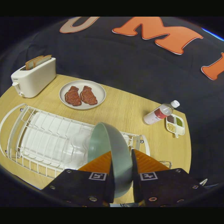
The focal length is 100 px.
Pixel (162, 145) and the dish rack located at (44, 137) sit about 51.4 cm from each other.
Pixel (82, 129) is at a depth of 35.2 cm.
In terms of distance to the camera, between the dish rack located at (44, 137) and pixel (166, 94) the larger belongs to pixel (166, 94).
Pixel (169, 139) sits 45.5 cm from the camera.
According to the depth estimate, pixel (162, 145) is 42.4 cm from the camera.
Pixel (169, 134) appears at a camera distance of 47.6 cm.
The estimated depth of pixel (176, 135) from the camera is 46.7 cm.
